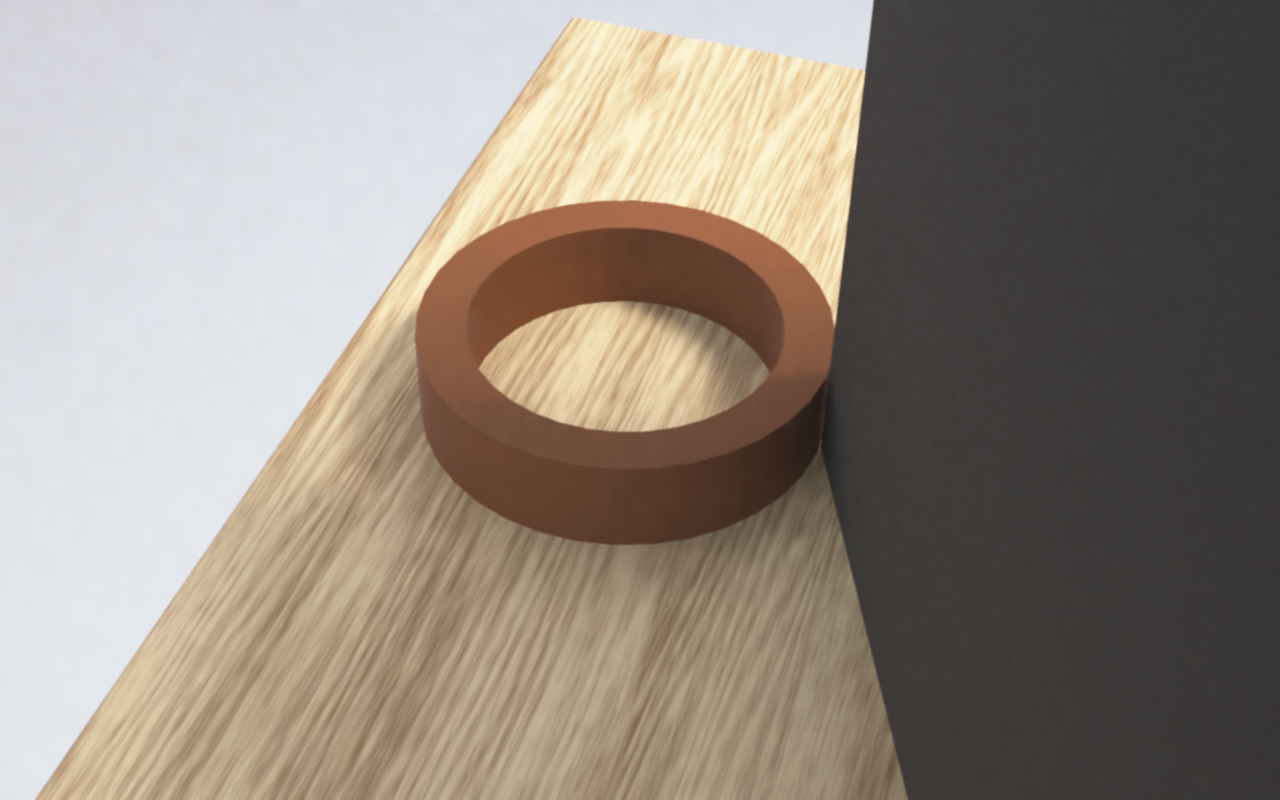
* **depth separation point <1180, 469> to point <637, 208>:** 257 millimeters.
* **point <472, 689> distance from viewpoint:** 379 millimeters.
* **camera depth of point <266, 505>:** 418 millimeters.
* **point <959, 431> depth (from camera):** 307 millimeters.
